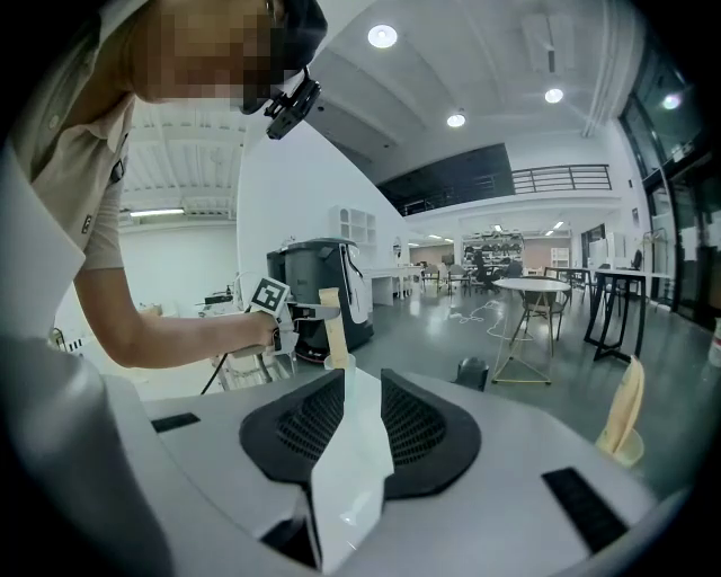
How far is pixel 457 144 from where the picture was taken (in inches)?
177.88

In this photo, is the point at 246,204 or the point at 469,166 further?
the point at 469,166

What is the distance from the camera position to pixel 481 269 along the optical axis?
4.23m

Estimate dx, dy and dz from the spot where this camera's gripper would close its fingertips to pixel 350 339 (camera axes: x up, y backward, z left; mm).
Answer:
(-463, -1459, 104)

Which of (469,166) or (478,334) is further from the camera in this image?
(469,166)

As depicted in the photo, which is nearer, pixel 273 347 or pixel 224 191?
pixel 273 347

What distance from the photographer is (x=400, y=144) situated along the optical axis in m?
5.83

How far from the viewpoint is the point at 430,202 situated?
6.43 metres

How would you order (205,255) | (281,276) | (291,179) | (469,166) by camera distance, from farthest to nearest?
(469,166) > (205,255) > (291,179) > (281,276)

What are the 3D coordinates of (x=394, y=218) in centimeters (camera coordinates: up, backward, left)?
(177.8, -425.8, -84.9)

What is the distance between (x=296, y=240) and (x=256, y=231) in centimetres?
38.9

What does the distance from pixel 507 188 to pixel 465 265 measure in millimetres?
3061

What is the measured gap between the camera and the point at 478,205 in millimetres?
4534

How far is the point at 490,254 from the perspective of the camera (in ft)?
15.30

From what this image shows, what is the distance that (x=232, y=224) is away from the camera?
373.5 cm

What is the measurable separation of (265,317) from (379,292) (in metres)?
3.23

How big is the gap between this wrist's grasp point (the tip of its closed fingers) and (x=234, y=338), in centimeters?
29.1

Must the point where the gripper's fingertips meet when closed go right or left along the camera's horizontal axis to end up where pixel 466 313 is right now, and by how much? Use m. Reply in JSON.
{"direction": "right", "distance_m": 1.684}

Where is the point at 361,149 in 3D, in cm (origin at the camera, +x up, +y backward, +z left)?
(566.9, -596.0, 6.5)

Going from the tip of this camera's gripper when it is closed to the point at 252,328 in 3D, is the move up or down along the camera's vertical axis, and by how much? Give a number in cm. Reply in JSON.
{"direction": "down", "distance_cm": 3.0}

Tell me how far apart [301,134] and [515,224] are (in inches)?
273.29

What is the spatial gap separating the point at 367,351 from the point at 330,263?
0.91 metres

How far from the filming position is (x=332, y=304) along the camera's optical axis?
39.1cm

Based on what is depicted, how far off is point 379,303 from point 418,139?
663.9cm

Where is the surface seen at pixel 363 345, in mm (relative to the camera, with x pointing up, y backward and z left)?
(-627, -1719, -7)

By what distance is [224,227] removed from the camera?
3605mm

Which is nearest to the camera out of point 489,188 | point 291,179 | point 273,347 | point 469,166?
point 273,347
